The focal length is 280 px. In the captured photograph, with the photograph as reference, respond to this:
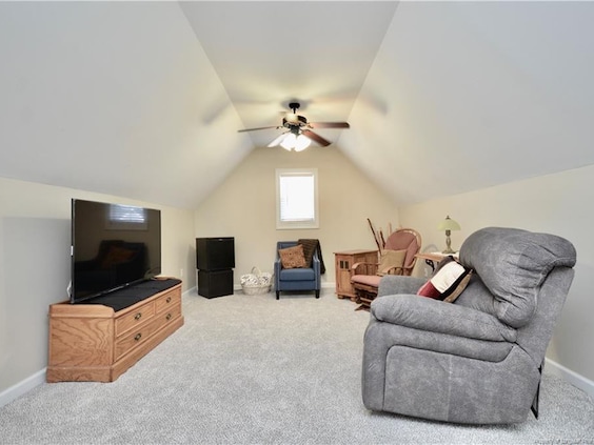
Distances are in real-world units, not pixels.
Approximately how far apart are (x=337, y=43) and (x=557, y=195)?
6.66 ft

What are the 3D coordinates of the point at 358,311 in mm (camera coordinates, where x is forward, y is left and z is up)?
(3707, -828, -1187)

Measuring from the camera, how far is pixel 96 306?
2.19 metres

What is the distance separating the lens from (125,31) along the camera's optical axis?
71.0 inches

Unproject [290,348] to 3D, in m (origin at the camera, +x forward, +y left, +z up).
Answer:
(2.63, 0.05, -1.18)

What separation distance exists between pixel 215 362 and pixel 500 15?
3050 mm

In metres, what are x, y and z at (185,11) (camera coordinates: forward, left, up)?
(1.95, 0.74, 1.43)

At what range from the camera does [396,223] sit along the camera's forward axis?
17.2ft

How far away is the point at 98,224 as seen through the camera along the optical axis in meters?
2.46

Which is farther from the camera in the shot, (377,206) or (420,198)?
(377,206)

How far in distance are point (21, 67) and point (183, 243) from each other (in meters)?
3.45

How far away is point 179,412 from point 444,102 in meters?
2.92

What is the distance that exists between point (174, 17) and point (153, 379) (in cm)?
257

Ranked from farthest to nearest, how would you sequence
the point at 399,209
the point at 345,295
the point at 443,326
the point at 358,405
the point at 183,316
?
the point at 399,209 → the point at 345,295 → the point at 183,316 → the point at 358,405 → the point at 443,326

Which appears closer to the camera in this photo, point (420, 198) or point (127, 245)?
point (127, 245)

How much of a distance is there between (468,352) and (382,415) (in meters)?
0.62

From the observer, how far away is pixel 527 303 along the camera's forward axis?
4.34 ft

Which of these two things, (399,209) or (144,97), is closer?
(144,97)

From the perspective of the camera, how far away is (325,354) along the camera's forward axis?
2.49m

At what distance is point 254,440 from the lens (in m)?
1.48

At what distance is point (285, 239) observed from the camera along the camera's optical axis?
532 centimetres

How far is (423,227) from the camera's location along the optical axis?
4.23 meters

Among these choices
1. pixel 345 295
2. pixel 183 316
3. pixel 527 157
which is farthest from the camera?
pixel 345 295
